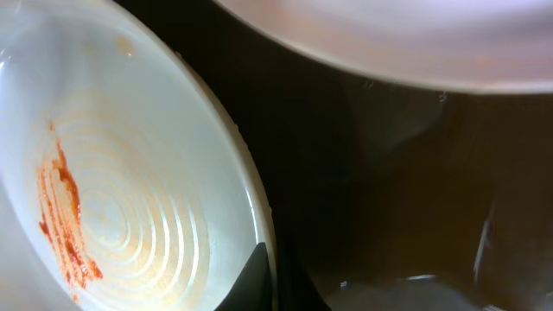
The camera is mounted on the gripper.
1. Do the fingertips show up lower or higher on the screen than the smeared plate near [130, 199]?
The fingertips are lower in the photo.
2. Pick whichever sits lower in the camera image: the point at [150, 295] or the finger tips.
In the camera image, the point at [150, 295] appears lower than the finger tips.
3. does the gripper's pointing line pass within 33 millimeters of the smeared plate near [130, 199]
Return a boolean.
False
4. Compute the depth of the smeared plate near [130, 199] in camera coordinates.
The smeared plate near [130, 199] lies at roughly 128 millimeters from the camera.
